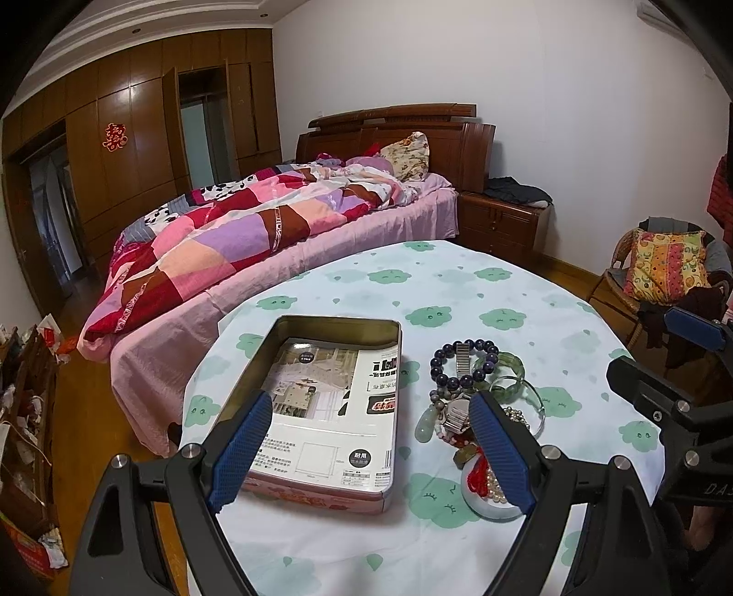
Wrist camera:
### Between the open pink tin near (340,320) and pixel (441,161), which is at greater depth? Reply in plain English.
That would be pixel (441,161).

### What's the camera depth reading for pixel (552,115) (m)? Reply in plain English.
Around 1.13 meters.

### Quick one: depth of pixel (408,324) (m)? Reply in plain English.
Around 0.37 meters.

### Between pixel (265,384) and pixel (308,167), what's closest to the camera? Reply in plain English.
Pixel (265,384) is the nearer one.

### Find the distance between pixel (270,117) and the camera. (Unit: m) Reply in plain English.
Roughly 2.73 meters.

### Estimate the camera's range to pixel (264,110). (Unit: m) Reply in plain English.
About 2.61 meters.

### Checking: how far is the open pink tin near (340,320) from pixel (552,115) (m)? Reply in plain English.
Straight line: 1.89 meters.

